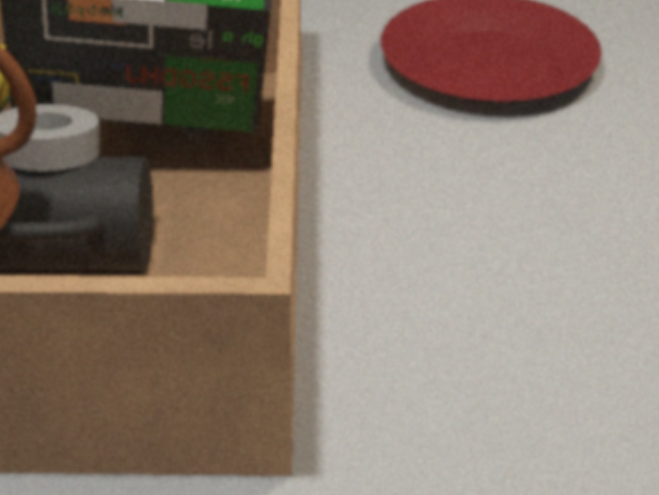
### Is distance camera to the spot at (45, 428) smaller than 10 inches?
1: No
2: Yes
1

### Given the plate at (490, 47) and the box at (139, 25), return the one farther from the camera.
1: the plate
2: the box
1

### Report the depth value at the spot at (82, 312).
1: 20.2 inches
2: 11.6 inches
3: 35.1 inches
4: 61.1 inches
1

### If you measured from the camera, would the spot at (104, 57) or the spot at (166, 444) be closer?
1: the spot at (166, 444)
2: the spot at (104, 57)
1

### nearer the camera? the spot at (483, 64) or the spot at (241, 189)
1: the spot at (241, 189)
2: the spot at (483, 64)
1

### distance the spot at (45, 428) and the plate at (490, 47)
1: 19.9 inches
2: 11.5 inches
1

### For this image, determine the depth of the spot at (104, 244).
1: 26.1 inches
2: 14.9 inches
3: 45.9 inches
1

### Between the box at (139, 25) and the spot at (241, 189), what's the distance?
1: 20.2 inches
2: 5.2 inches
3: 10.3 inches
4: 2.6 inches
2

